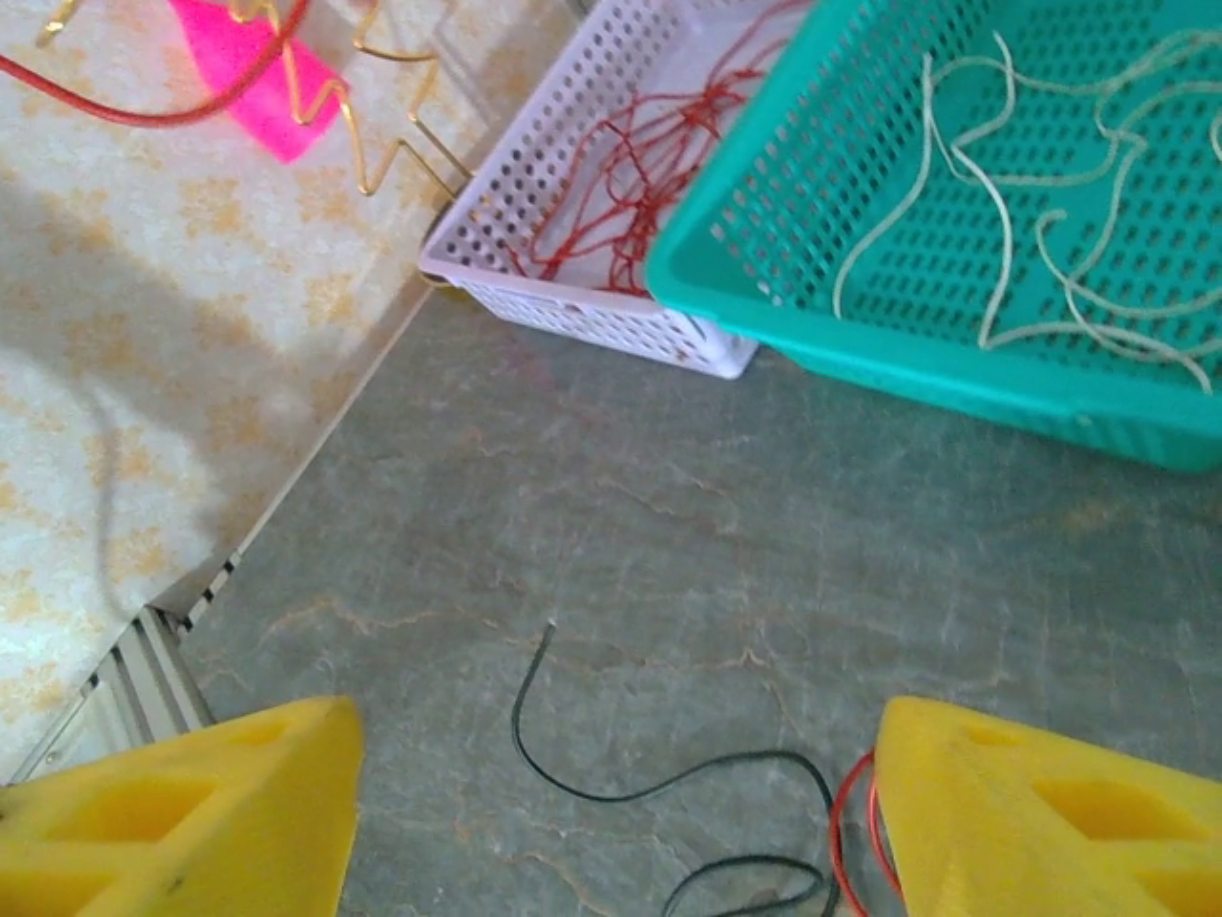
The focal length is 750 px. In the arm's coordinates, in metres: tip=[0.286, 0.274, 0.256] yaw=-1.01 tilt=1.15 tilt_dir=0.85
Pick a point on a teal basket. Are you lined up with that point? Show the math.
Teal basket: at (821, 153)
Where the gripper would land if lowered straight down: (980, 886)
Offset right in the picture ≈ 0.019 m (measured in the arm's xy plane; from this camera angle, the point appears left of the landing spot)
Offset up in the picture ≈ 0.328 m
Picture right, in the arm's axes = (cos(yaw), sin(yaw)) = (cos(-1.01), sin(-1.01)) = (0.532, -0.847)
Picture up, in the arm's axes = (-sin(yaw), cos(yaw)) = (0.847, 0.532)
Move = offset right × picture right + offset up × picture up = 0.019 × (0.532, -0.847) + 0.328 × (0.847, 0.532) = (0.288, 0.158) m
Goal = tip + move = (0.286, 0.274) + (0.288, 0.158) = (0.574, 0.432) m
Length of the move = √(0.288² + 0.158²) = 0.328 m
Lined up (within 0.02 m)? 0.328 ≥ 0.02, so no
